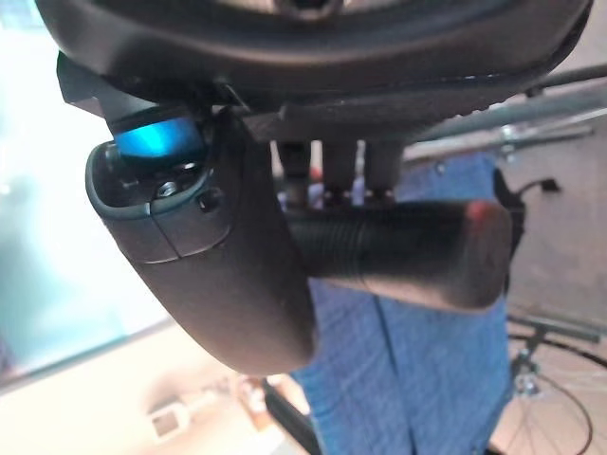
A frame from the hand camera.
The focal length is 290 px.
| line length the surface at column 268, row 211 to the surface at column 224, row 257 | 18 mm |
| line length the surface at column 122, row 190 to the surface at column 272, row 315 | 50 mm |
| line length the surface at column 193, row 176 to the surface at column 343, row 177 | 103 mm |
| distant one of the surface at column 343, row 177, the surface at column 122, row 190 | the surface at column 343, row 177 |
| the surface at column 272, row 315 z-depth | 84 mm |
| the surface at column 224, row 257 z distance from camera | 67 mm |
